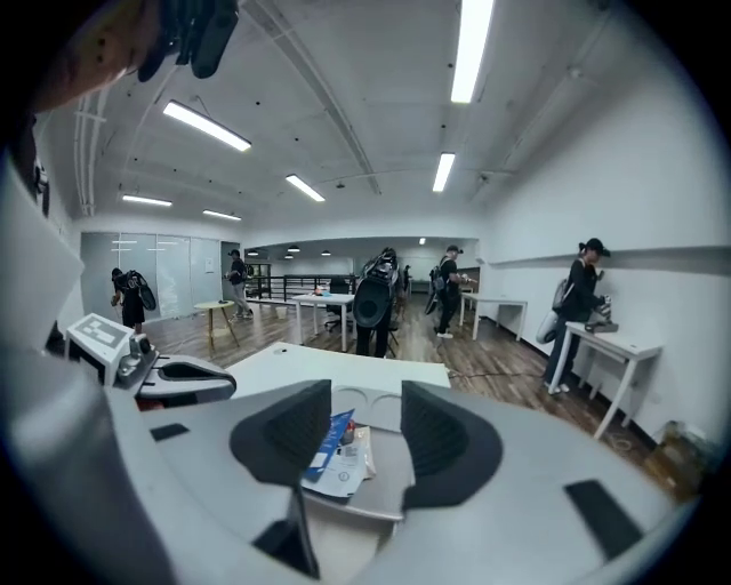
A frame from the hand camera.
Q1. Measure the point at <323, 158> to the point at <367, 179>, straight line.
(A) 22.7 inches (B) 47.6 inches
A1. (B)

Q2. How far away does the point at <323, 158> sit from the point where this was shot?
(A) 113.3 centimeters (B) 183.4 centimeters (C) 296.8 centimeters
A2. (C)

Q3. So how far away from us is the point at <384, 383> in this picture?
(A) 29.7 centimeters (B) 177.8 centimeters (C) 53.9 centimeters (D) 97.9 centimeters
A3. (C)

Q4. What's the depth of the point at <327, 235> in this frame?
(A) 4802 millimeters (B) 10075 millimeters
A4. (A)

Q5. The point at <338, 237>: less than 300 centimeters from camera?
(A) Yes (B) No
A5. (B)

